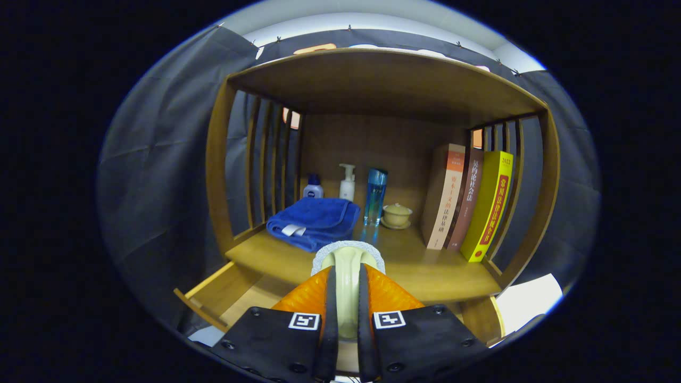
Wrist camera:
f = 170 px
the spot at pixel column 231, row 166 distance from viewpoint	83.1 cm.
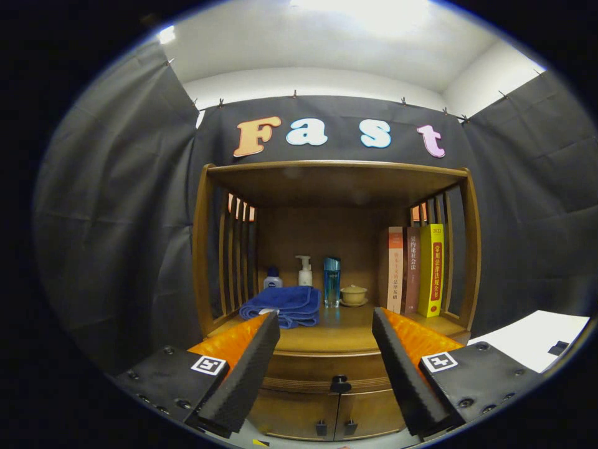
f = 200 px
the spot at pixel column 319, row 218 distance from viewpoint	71.4 cm.
